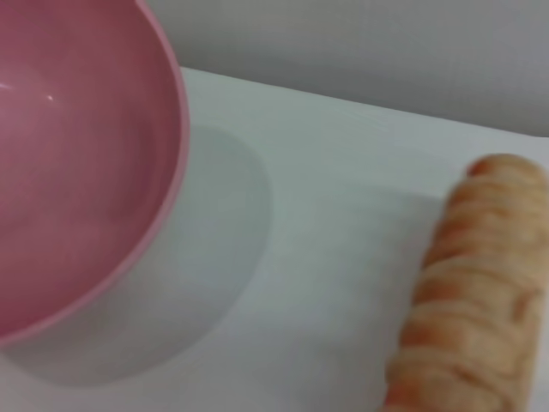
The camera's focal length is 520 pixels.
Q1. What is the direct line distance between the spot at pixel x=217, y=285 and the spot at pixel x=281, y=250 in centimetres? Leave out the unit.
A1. 3.7

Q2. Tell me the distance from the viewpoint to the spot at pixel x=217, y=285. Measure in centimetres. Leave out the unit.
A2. 24.8

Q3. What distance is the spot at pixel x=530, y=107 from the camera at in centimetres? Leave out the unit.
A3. 32.2

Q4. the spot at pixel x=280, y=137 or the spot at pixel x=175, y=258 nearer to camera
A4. spot at pixel x=175, y=258

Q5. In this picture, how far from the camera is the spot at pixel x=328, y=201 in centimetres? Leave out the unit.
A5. 28.0

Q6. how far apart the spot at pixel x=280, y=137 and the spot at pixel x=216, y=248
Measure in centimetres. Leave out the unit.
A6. 8.7

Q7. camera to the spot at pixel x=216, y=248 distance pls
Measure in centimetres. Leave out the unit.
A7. 26.2

